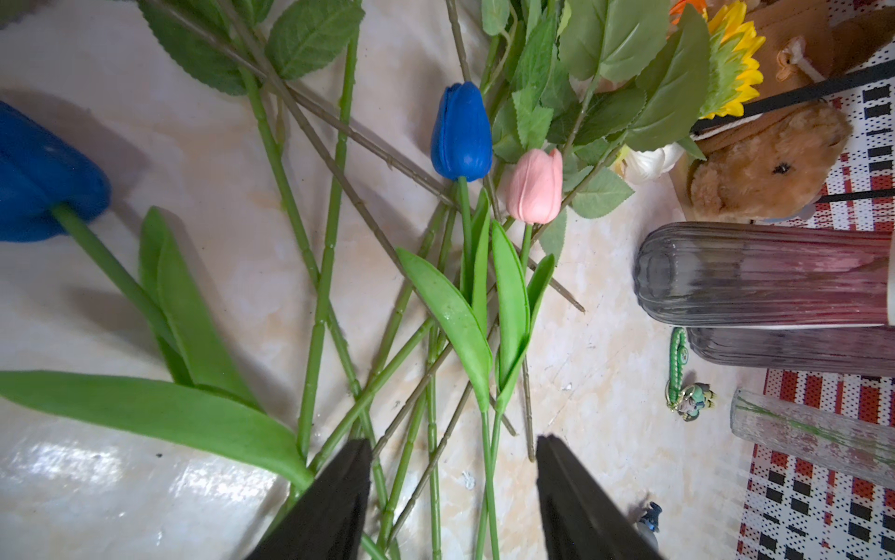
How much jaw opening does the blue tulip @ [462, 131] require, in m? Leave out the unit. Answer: 0.030
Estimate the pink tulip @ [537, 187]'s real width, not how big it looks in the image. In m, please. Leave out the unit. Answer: 0.033
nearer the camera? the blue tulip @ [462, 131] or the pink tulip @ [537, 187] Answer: blue tulip
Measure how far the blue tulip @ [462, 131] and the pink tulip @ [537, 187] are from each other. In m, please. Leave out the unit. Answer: 0.057
